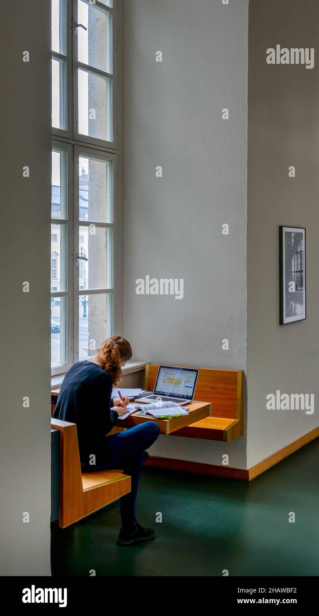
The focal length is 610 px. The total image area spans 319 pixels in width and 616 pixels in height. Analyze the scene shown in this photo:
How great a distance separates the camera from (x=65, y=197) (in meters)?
4.80

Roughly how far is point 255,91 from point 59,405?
3.00 meters

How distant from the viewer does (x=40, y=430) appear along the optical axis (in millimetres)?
2877

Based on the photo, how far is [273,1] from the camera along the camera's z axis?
5148mm

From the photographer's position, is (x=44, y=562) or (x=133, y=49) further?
(x=133, y=49)

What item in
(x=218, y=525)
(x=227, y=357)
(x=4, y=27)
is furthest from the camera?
(x=227, y=357)

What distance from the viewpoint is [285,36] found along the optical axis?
17.6 feet

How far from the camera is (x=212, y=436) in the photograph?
4734mm

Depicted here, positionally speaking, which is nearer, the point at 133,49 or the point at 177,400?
the point at 177,400

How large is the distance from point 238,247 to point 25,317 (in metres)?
2.53

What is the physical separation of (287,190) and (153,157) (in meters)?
1.25

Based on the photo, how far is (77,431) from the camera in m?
3.53

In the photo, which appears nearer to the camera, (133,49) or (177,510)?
(177,510)

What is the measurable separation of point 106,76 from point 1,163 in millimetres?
2947

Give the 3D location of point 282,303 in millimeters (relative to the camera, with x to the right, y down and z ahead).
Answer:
(1094, -38, 5422)

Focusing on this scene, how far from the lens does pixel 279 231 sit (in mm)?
5383

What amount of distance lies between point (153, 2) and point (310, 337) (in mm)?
3451

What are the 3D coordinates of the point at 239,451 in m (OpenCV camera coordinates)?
(0.65, 1.17, 4.97)

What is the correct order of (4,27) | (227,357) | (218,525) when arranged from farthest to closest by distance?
1. (227,357)
2. (218,525)
3. (4,27)

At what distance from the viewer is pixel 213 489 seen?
4762 mm

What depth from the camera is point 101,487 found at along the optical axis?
11.3ft

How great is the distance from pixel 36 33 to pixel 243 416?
329 centimetres

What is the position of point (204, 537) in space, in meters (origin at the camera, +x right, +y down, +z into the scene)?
(0.29, 1.48, 3.91)
